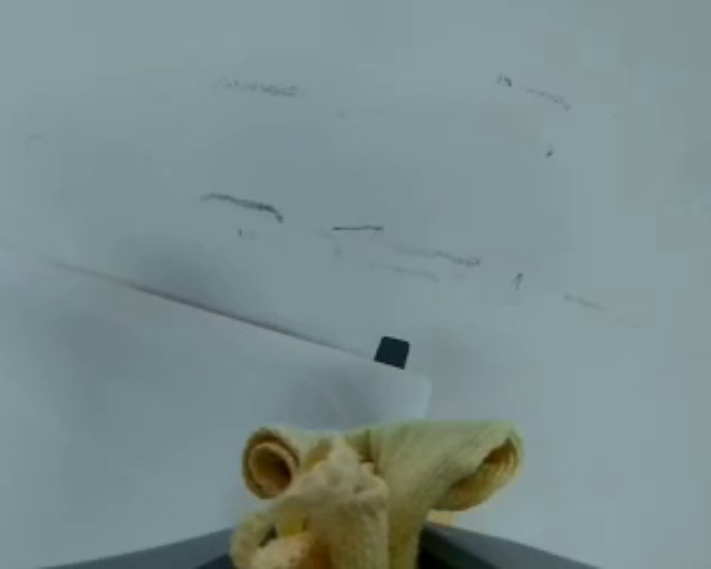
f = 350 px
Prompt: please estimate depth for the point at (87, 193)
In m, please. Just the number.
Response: 0.350

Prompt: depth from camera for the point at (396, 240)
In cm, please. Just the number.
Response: 28.0

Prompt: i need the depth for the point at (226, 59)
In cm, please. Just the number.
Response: 23.2

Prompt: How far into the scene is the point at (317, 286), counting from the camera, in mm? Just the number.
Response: 332

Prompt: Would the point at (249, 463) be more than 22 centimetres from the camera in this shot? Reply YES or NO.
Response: NO

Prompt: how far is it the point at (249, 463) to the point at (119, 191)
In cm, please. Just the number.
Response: 36.1

